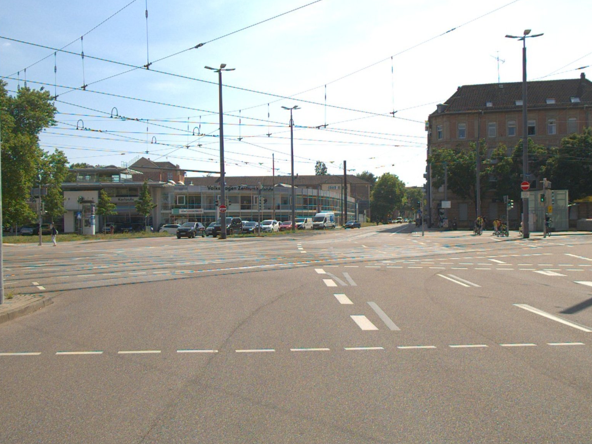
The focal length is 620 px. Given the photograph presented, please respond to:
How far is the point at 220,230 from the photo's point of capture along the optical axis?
193ft

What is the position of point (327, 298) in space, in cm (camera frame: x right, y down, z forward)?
(64, 151, 1290)

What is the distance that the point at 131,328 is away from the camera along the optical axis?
30.1 ft

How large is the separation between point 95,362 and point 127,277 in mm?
10261

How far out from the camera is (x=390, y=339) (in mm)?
8533

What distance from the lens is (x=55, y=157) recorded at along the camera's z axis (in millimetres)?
73853

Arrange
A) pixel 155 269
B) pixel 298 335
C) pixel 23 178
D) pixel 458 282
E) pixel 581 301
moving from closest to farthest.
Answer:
1. pixel 298 335
2. pixel 581 301
3. pixel 458 282
4. pixel 155 269
5. pixel 23 178

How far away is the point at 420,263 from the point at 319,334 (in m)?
13.5

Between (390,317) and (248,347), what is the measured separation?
10.6 feet

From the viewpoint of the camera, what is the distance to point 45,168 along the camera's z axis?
72.0 metres

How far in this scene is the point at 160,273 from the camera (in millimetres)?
18437

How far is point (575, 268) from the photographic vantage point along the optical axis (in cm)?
2004

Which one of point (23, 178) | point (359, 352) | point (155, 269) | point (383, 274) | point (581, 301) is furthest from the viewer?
point (23, 178)

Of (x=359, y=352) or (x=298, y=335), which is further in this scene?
(x=298, y=335)

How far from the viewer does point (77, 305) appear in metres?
11.4

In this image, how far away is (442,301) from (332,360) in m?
5.99

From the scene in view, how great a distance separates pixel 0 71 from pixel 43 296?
13.1 ft

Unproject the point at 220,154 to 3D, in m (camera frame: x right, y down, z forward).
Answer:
(-6.35, -5.37, 51.81)

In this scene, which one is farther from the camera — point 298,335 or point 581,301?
point 581,301

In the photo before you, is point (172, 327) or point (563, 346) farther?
point (172, 327)

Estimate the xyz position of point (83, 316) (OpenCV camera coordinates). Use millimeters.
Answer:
(-3512, 1486, 10179)

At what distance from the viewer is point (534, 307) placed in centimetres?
1169

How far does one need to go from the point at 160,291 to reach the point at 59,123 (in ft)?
224
